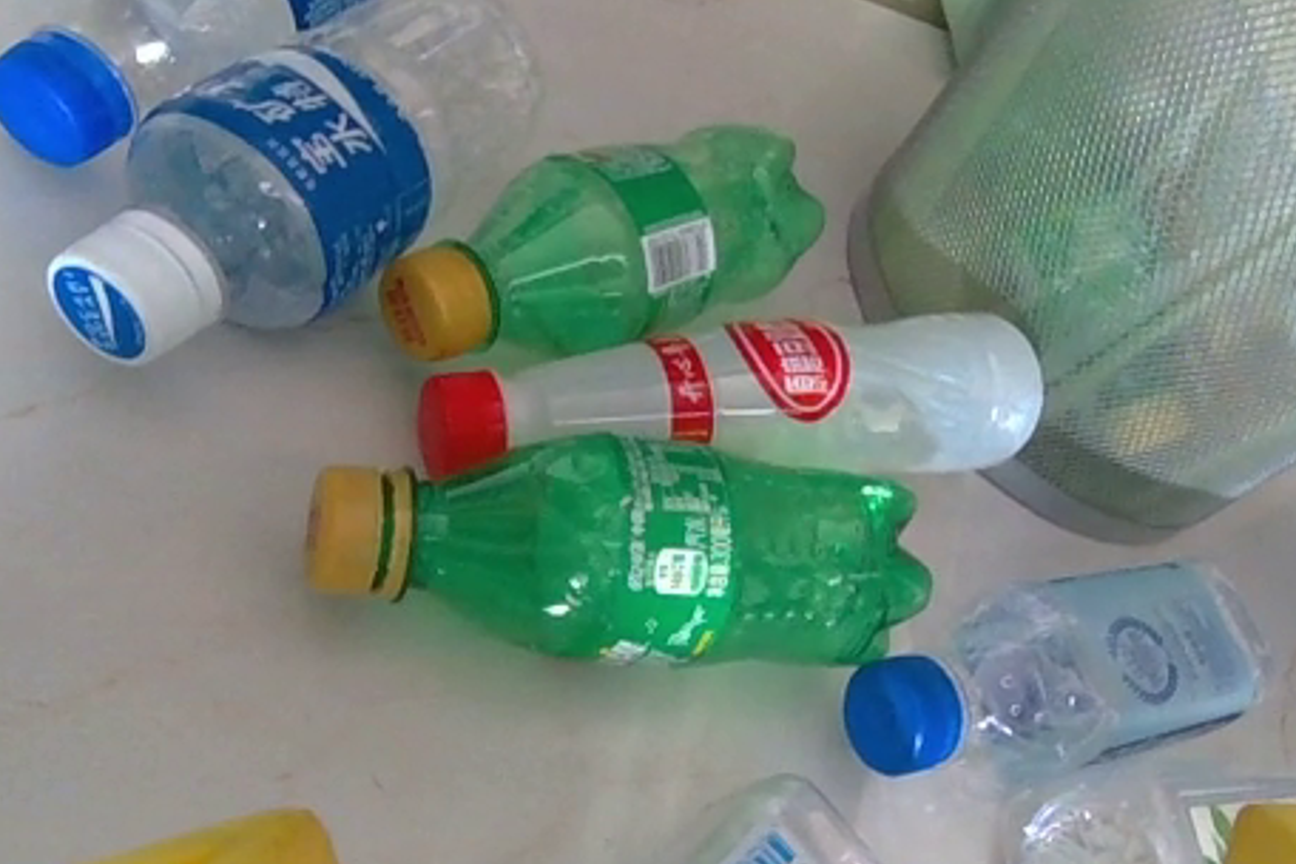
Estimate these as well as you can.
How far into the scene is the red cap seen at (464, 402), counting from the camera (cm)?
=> 29.5 centimeters
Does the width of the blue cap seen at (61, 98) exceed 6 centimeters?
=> no
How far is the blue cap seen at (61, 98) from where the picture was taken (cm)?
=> 27.7 centimeters
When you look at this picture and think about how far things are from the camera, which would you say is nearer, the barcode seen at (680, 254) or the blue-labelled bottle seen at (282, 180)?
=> the blue-labelled bottle
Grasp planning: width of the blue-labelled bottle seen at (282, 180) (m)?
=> 0.061 meters
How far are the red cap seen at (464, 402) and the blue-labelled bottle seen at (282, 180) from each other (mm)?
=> 70 millimeters
